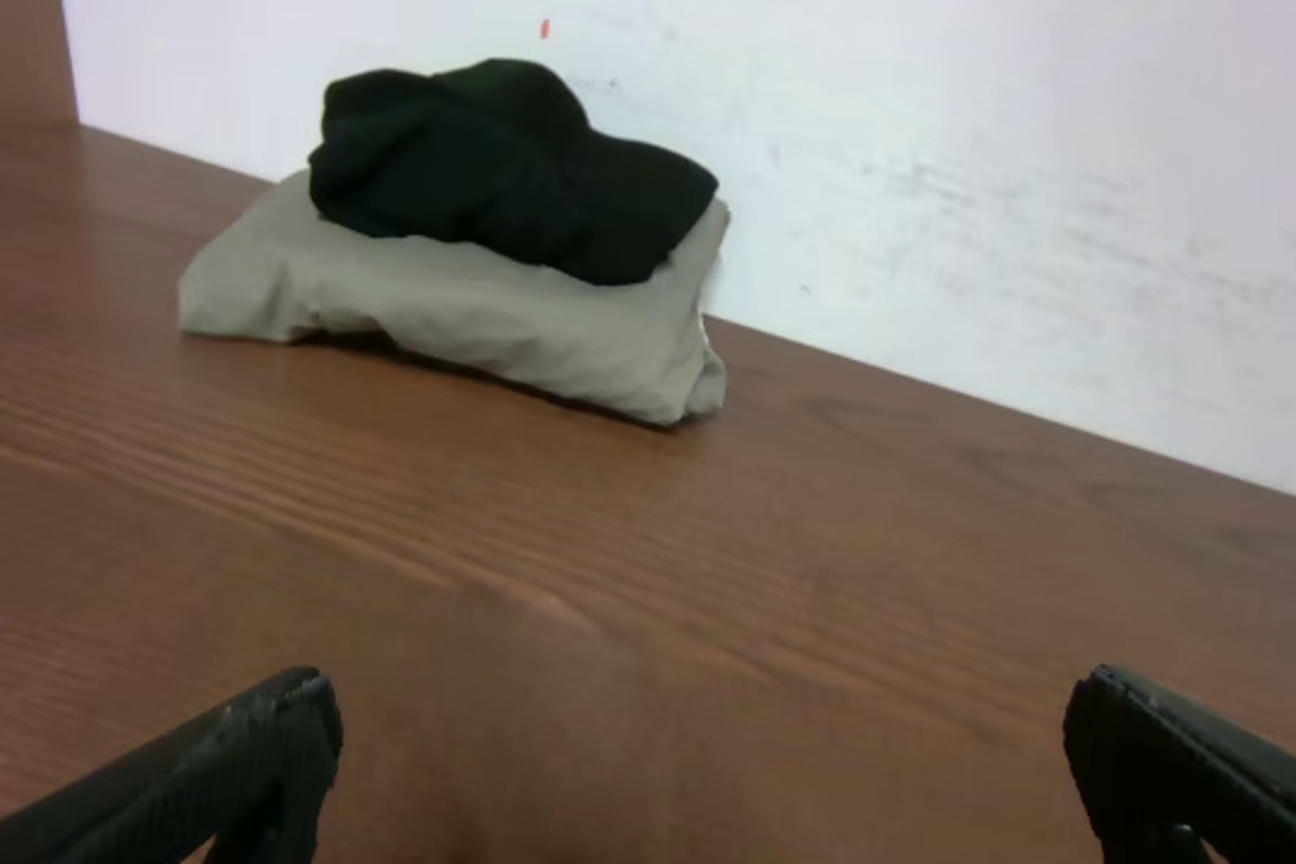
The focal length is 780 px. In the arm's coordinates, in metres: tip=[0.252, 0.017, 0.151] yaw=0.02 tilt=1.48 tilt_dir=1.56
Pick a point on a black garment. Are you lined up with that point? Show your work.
Black garment: at (459, 157)
Going straight down, the gripper lands: below the image
Gap right in the image ≈ -0.128 m
Gap up in the image ≈ 0.384 m
Image right, in the arm's axes = (cos(yaw), sin(yaw)) = (cos(0.02), sin(0.02)) = (1.000, 0.020)
Image up, in the arm's axes = (-sin(yaw), cos(yaw)) = (-0.020, 1.000)
Move = gap right · image right + gap up · image up = -0.128 · (1.000, 0.020) + 0.384 · (-0.020, 1.000) = (-0.136, 0.381) m
Target = tip + move = (0.252, 0.017) + (-0.136, 0.381) = (0.116, 0.398) m
Distance to move = √((-0.136)² + 0.381²) = 0.405 m
Lined up (within 0.02 m)? 0.405 ≥ 0.02, so no
